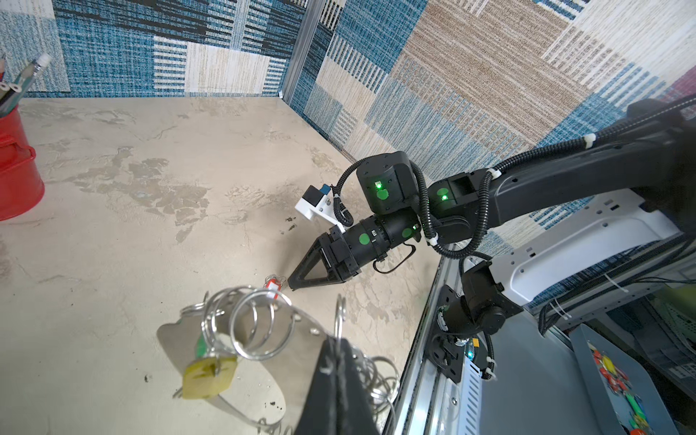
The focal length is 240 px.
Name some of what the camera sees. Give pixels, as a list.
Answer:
- green tag (201, 344)
- yellow tag (208, 376)

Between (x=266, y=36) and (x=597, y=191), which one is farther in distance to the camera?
(x=266, y=36)

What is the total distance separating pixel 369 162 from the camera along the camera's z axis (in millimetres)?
323

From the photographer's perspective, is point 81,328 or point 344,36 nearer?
point 81,328

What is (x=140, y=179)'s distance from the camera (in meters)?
0.388

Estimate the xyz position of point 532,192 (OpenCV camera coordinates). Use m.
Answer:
(0.232, -0.019, 0.284)

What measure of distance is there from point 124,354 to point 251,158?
0.397m

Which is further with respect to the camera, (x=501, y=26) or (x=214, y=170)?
(x=501, y=26)

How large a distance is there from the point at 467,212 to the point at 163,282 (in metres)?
0.390

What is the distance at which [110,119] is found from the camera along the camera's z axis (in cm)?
43.9

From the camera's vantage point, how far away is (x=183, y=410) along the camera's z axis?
0.245 m

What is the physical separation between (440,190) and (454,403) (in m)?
0.326

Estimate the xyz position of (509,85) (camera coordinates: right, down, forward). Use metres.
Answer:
(0.411, -0.272, 0.570)

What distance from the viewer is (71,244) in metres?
0.290

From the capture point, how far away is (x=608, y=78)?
48.8 centimetres

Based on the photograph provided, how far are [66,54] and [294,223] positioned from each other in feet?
1.552

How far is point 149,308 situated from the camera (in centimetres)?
28.6

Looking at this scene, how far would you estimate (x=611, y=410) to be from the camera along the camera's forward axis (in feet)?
1.685
